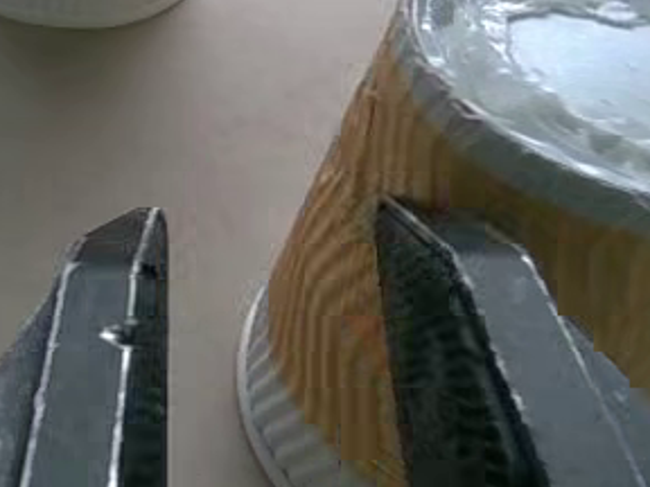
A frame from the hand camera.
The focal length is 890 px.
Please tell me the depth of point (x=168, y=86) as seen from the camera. 7.9 inches
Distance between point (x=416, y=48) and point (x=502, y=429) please 1.9 inches
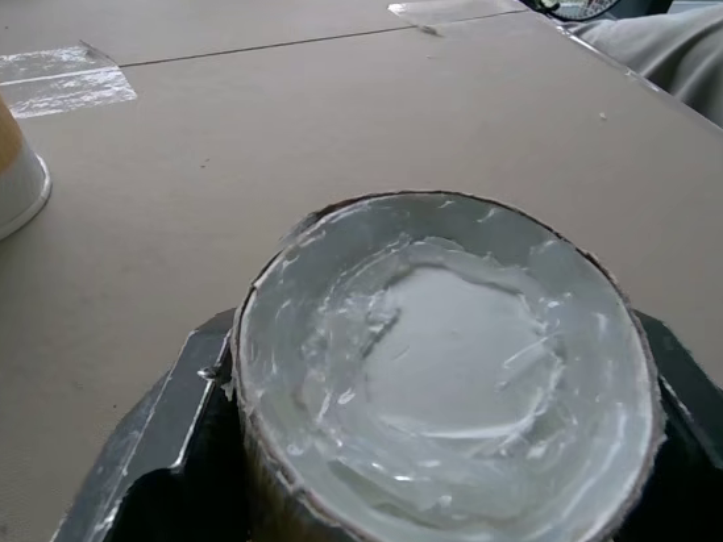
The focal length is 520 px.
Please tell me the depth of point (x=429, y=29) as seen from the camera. 11.9 inches
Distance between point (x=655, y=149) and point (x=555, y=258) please 8.2 inches
